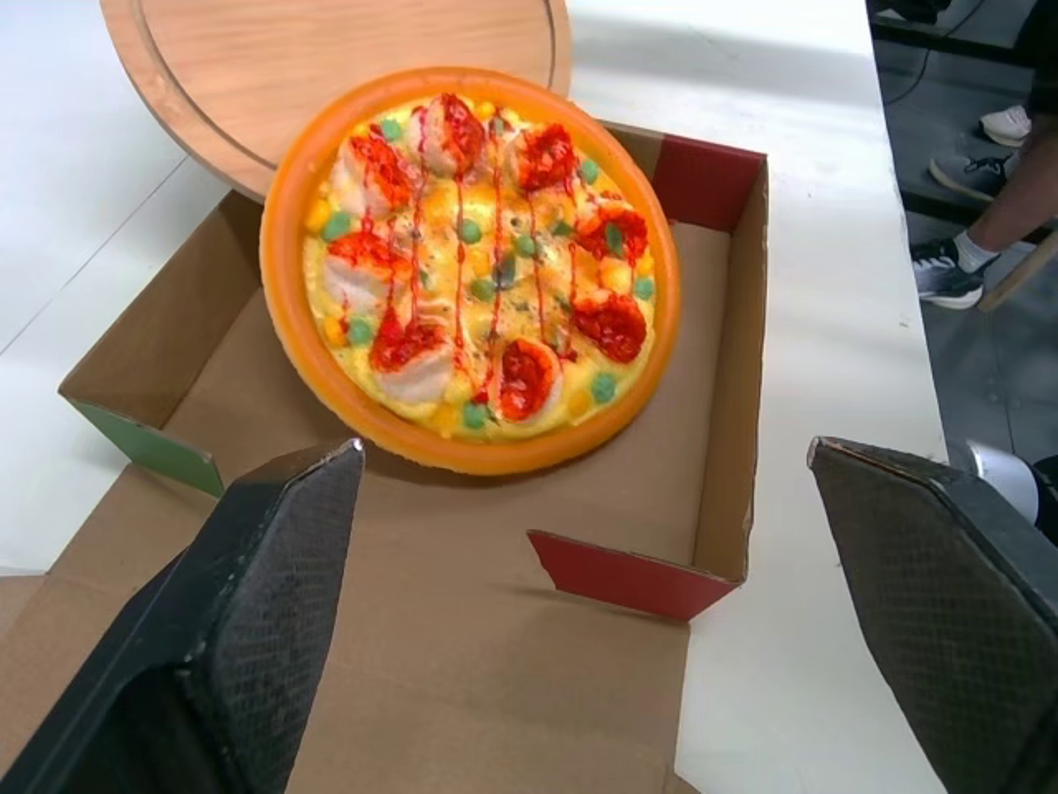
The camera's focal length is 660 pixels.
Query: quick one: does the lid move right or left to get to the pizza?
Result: Right
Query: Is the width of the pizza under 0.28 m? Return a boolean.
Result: True
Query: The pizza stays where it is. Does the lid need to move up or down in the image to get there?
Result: Down
